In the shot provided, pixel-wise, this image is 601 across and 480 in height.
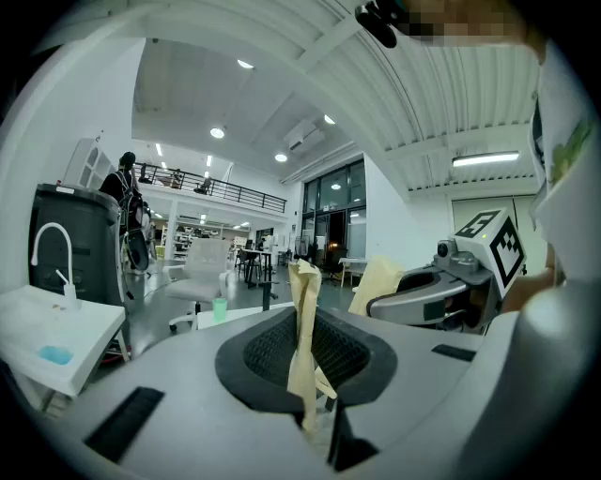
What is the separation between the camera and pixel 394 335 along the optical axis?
6.1 centimetres

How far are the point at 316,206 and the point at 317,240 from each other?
5.233 ft

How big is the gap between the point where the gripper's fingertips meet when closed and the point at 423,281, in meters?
0.149

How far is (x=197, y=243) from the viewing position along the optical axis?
135.7cm

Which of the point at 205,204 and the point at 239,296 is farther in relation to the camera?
the point at 205,204

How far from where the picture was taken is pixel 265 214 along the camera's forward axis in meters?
6.720

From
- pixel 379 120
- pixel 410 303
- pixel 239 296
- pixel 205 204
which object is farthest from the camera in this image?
pixel 205 204

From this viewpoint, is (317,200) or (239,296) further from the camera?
(317,200)

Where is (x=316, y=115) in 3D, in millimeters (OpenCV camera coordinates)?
(565, -4425, 4110)

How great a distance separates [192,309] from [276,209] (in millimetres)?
6343

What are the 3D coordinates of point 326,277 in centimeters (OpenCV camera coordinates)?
(75.5, 117.0, 413.2)

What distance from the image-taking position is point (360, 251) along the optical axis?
15.575 feet

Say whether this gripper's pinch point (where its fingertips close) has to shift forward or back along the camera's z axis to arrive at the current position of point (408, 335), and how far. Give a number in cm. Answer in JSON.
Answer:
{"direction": "back", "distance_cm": 5.2}

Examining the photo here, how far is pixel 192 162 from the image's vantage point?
5427 mm

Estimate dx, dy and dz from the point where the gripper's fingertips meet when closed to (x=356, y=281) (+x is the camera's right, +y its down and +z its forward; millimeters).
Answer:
(1579, 1176, 3724)

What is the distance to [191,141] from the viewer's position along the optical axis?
13.904 feet

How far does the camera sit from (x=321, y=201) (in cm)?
638.9

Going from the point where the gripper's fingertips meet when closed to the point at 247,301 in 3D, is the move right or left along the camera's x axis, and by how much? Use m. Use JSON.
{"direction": "left", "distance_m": 0.880}

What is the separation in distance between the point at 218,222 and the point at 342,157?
658.8 cm

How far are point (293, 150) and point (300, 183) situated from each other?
72.47 inches

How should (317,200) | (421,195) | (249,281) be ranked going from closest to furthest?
(249,281) < (421,195) < (317,200)

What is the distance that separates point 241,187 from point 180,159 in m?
3.420

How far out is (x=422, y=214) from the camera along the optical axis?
3118mm

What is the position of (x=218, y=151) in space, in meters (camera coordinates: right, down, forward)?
(-3.580, -3.811, 5.054)

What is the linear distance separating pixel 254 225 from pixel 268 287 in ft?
23.831

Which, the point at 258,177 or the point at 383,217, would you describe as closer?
the point at 383,217

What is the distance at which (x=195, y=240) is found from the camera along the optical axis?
4.457ft
